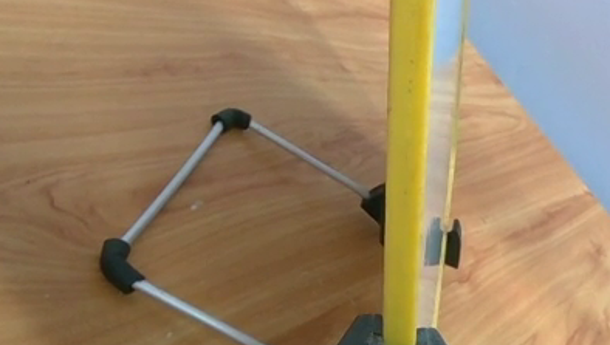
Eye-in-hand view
Depth reading at the spot at (465, 161) (inches)? Number only. 22.4
please estimate depth for the spot at (212, 36)
In inches, please. Number only. 18.0
Depth reading at the spot at (555, 198) (inches)? Number only. 25.3
How far is the spot at (23, 184) from me, looking through this camera (inches)? Number only. 11.6
For this image, determine the depth of the spot at (452, 331). In inches, please. Number only. 15.6
Compute the depth difference, the spot at (584, 285) minus the spot at (183, 48). In inches, please. Number only. 4.9
How far are the spot at (23, 184) and the spot at (465, 161) from each other (inches)? Number only. 14.7
